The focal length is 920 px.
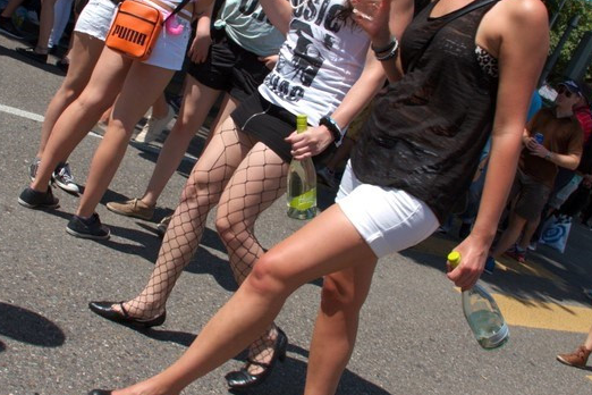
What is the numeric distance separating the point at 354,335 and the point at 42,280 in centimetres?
141

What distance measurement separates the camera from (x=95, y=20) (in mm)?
4776

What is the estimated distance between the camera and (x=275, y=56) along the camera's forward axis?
14.9 feet

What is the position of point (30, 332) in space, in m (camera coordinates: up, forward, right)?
(-0.50, 3.35, -0.98)

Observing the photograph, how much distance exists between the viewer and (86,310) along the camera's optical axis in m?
3.76

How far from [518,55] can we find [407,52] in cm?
43

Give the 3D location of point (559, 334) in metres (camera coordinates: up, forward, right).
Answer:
(-1.10, 7.63, 2.12)

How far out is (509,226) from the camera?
9.76 metres

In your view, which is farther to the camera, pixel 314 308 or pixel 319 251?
pixel 314 308

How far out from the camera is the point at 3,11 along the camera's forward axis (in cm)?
1000

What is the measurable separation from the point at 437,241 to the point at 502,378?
13.4 feet

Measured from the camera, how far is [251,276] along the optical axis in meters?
2.91

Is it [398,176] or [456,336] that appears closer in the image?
[398,176]

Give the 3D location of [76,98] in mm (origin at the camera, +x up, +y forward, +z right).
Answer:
(537, 4884, -1189)

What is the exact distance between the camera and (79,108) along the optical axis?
4.34 meters

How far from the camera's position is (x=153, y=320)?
379 centimetres

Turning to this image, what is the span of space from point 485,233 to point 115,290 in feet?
6.27

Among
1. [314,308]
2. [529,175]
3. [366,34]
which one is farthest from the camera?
[529,175]

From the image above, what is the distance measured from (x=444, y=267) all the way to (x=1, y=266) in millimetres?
5169

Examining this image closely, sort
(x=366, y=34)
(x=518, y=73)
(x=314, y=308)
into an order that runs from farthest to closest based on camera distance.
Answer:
(x=314, y=308), (x=366, y=34), (x=518, y=73)

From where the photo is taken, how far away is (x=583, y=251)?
49.2 ft

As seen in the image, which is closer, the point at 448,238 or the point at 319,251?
the point at 319,251

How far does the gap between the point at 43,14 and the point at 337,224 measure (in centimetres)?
674
